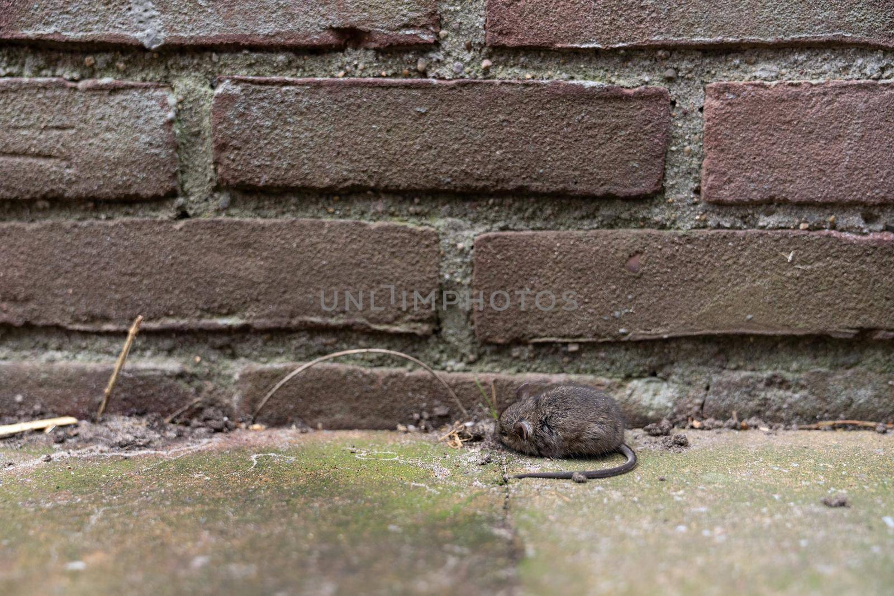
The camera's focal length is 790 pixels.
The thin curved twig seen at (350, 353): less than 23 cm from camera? No.
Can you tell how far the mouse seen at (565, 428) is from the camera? 34.4 cm.
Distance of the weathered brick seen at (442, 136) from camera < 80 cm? Yes.
